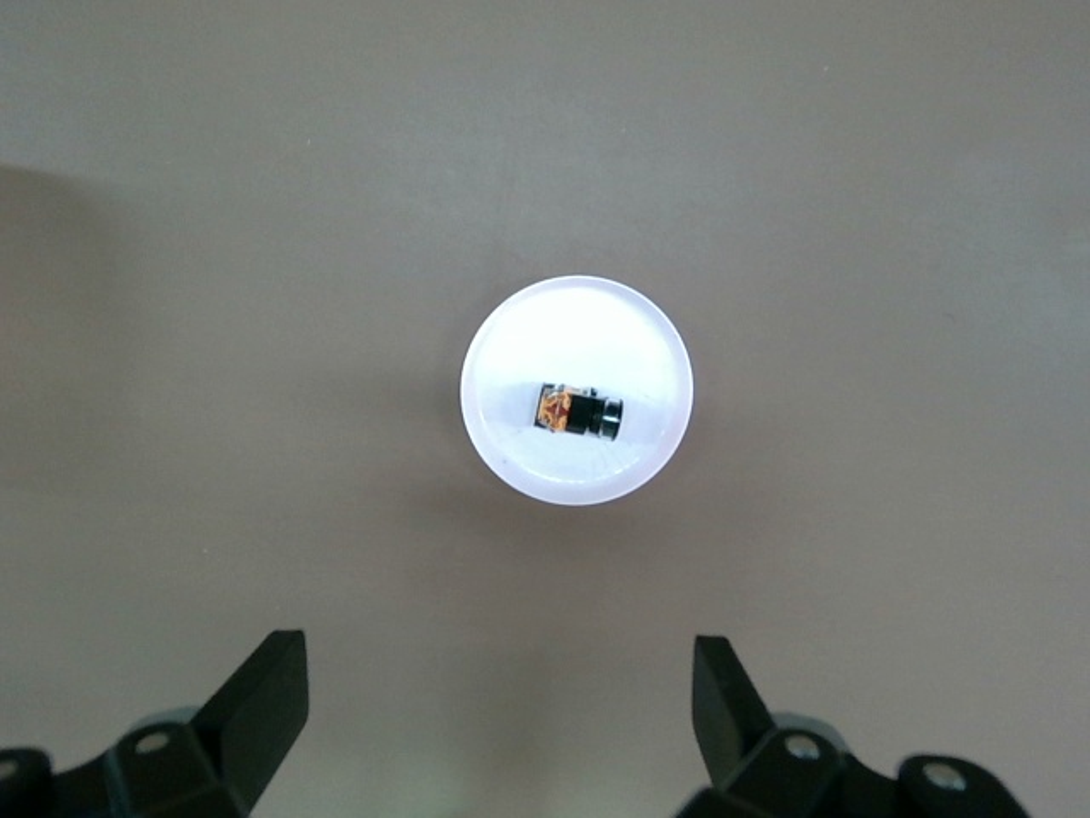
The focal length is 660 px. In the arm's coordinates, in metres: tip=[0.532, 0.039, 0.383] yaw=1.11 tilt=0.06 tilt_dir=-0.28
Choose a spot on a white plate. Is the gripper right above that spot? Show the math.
White plate: pixel (576, 331)
Where the gripper would land: (526, 405)
Gap right in the image ≈ 0.040 m
Gap up in the image ≈ 0.060 m
Image right, in the arm's axes = (cos(yaw), sin(yaw)) = (cos(1.11), sin(1.11)) = (0.445, 0.896)
Image up, in the arm's axes = (-sin(yaw), cos(yaw)) = (-0.896, 0.445)
Move = gap right × image right + gap up × image up = 0.040 × (0.445, 0.896) + 0.060 × (-0.896, 0.445) = (-0.036, 0.063) m
Target = tip + move = (0.532, 0.039) + (-0.036, 0.063) = (0.496, 0.102) m
Length of the move = √((-0.036)² + 0.063²) = 0.073 m
Lined up (within 0.02 m)? 0.073 ≥ 0.02, so no
